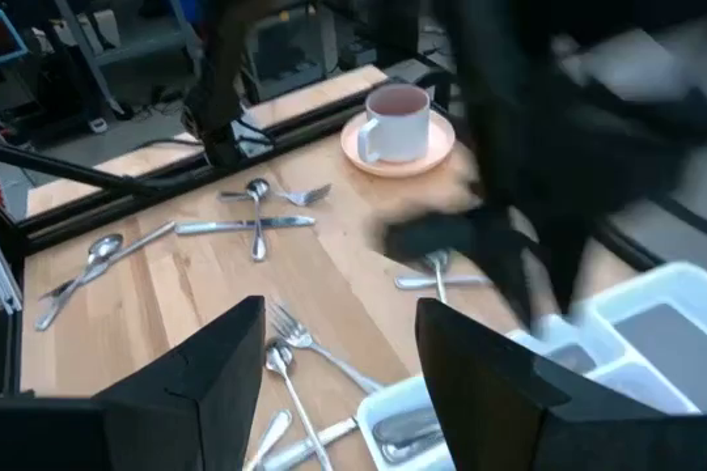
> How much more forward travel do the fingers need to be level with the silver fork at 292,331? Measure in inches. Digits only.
13.3
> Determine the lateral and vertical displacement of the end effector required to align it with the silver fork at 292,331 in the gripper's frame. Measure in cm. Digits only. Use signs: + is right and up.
(-2.1, -22.8)
